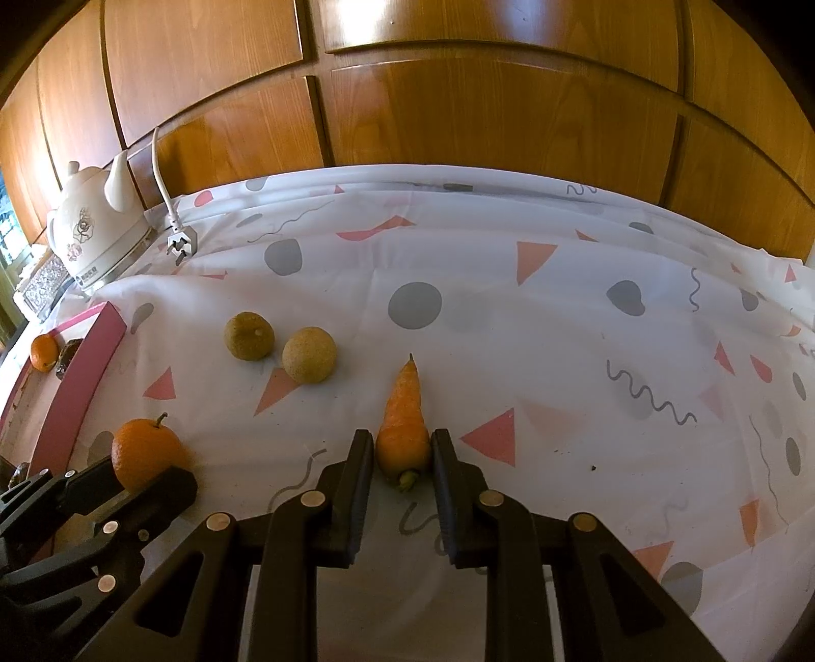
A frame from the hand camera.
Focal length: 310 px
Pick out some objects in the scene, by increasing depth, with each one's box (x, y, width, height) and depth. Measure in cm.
brown round fruit: [282, 327, 55, 57], 13.6 cm
brown round fruit: [224, 312, 51, 49], 14.6 cm
white power plug: [152, 127, 46, 139], 24.8 cm

